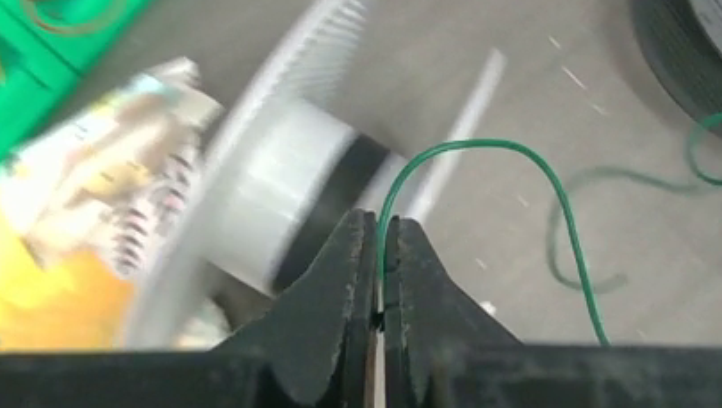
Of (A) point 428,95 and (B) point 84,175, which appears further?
(A) point 428,95

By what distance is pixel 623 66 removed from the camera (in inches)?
18.60

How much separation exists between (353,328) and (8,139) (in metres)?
0.357

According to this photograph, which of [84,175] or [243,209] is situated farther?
[84,175]

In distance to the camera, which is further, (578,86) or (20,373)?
(578,86)

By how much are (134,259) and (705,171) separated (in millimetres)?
339

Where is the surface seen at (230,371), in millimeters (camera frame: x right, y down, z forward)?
(-6, 8, 37)

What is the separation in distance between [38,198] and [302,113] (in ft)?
0.534

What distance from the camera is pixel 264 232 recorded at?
302 mm

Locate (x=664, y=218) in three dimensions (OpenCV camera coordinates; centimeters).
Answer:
(18.3, 0.8, 45.8)

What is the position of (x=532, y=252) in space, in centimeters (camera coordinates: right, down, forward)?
(10.0, 2.7, 44.7)

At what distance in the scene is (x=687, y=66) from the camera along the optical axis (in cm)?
47.1

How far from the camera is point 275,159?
30.2 centimetres

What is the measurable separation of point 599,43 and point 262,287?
11.02 inches

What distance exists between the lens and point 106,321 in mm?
377

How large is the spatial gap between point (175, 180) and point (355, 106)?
0.364 feet

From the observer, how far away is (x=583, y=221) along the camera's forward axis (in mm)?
453

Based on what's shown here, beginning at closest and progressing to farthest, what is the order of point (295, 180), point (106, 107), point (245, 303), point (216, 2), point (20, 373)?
1. point (20, 373)
2. point (295, 180)
3. point (106, 107)
4. point (245, 303)
5. point (216, 2)

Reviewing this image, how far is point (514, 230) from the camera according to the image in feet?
1.471

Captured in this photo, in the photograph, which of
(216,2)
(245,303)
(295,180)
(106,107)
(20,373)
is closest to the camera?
(20,373)

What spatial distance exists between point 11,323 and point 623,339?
32.5 centimetres

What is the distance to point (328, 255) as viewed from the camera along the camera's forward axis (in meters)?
0.120

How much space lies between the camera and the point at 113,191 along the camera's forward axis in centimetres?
42.3
